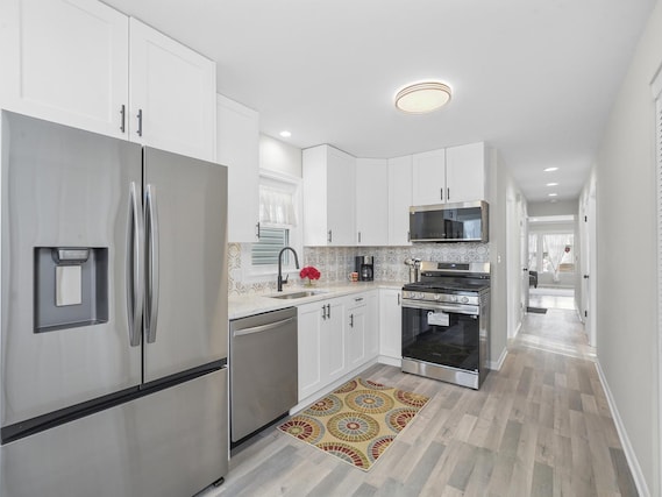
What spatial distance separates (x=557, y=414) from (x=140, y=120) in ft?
11.4

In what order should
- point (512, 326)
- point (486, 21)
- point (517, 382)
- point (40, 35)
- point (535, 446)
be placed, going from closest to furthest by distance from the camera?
point (40, 35), point (486, 21), point (535, 446), point (517, 382), point (512, 326)

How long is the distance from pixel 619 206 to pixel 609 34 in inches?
46.7

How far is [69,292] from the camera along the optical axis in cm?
132

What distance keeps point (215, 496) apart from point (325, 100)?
8.61 feet

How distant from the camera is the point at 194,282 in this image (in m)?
1.69

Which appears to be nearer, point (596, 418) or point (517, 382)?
point (596, 418)

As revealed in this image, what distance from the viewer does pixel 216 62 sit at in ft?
6.59

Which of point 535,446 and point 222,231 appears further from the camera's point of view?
point 535,446

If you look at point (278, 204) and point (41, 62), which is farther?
point (278, 204)

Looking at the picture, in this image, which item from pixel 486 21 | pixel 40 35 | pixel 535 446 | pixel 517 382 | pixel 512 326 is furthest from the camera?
pixel 512 326

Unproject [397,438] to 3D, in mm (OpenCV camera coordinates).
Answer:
(460, 1322, 2312)

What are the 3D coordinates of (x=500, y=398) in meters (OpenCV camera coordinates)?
(1.50, 1.32, 2.93)

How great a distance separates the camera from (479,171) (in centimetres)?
340

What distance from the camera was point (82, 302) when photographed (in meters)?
1.36

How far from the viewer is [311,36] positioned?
5.77ft

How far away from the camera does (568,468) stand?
199cm

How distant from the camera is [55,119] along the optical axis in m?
1.32

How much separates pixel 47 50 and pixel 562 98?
10.1ft

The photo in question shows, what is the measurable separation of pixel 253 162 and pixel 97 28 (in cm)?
124

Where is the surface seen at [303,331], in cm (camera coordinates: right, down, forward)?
(-23, 67, 267)

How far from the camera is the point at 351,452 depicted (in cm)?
215

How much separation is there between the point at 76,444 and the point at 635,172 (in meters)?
3.11
